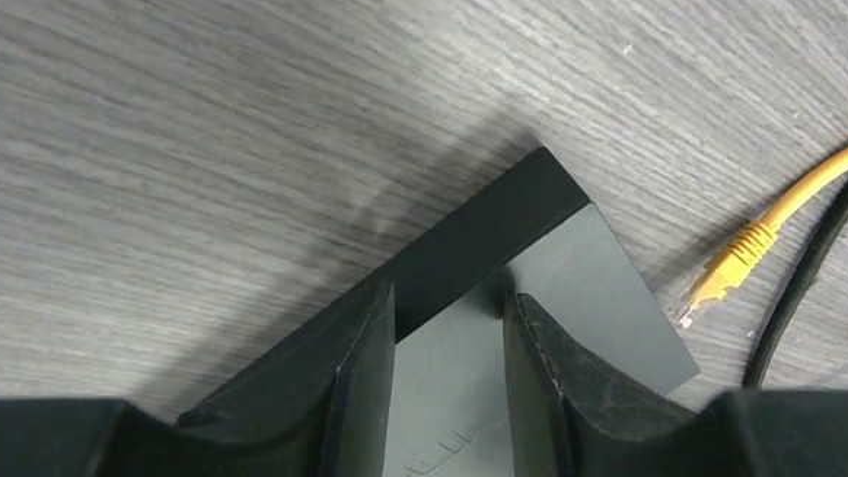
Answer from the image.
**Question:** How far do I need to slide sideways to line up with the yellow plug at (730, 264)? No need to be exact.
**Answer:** right by 0.09 m

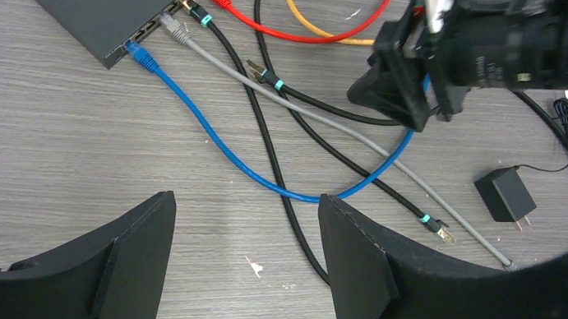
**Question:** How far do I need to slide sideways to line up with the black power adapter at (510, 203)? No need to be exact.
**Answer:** right by 0.27 m

